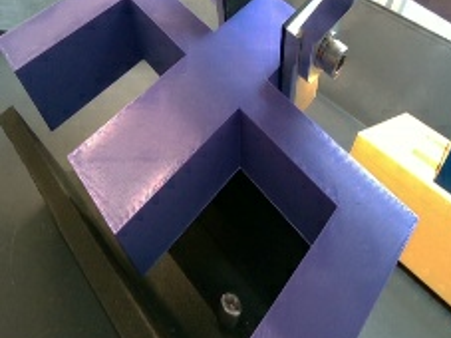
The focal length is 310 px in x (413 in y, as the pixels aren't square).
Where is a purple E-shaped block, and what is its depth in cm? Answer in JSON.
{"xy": [215, 112], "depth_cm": 11.1}
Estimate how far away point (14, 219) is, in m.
0.14
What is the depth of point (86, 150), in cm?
10.3
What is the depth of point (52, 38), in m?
0.13
